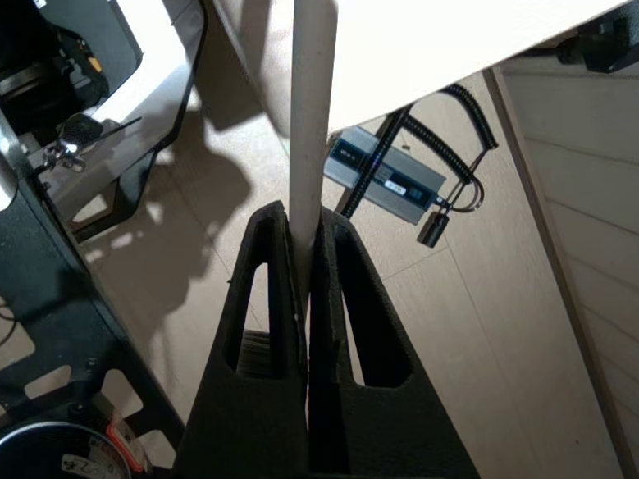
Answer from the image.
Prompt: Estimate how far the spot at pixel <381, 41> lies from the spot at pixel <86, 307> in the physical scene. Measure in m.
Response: 0.215

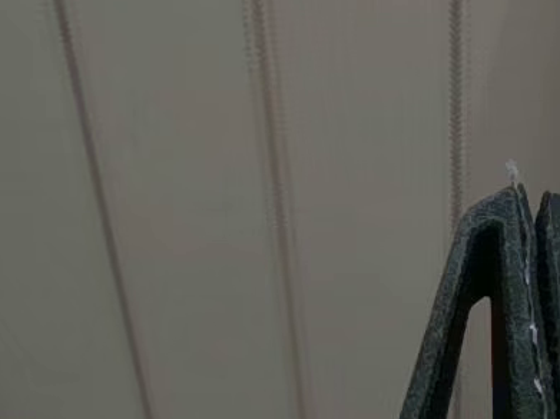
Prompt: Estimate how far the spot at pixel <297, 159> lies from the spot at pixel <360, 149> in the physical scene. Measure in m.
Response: 0.032

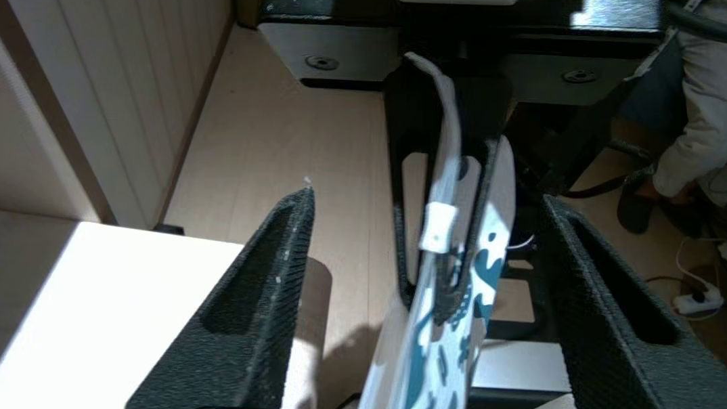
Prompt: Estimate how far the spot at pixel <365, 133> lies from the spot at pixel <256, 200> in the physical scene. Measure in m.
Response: 0.456

